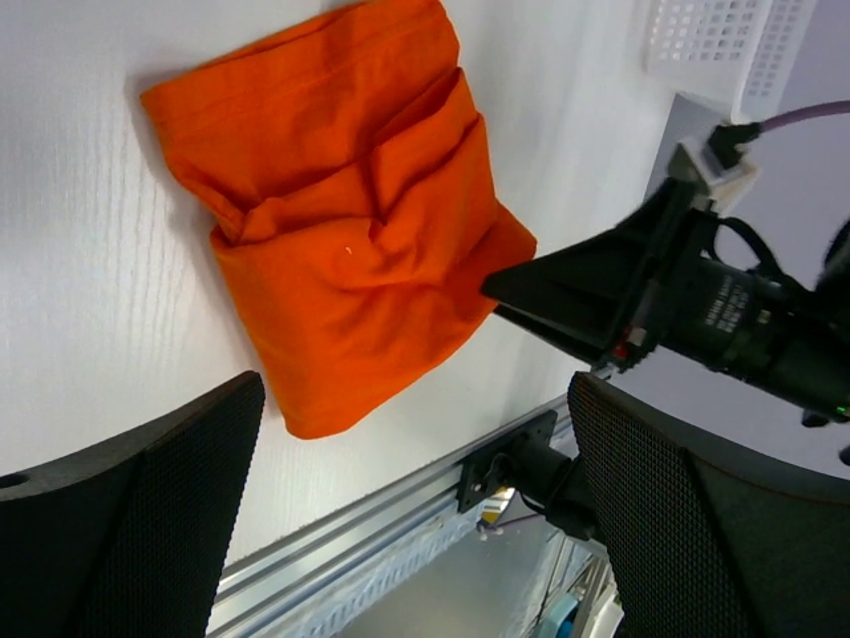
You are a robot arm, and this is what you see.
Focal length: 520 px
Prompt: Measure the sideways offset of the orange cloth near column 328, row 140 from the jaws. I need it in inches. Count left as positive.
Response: 1.7

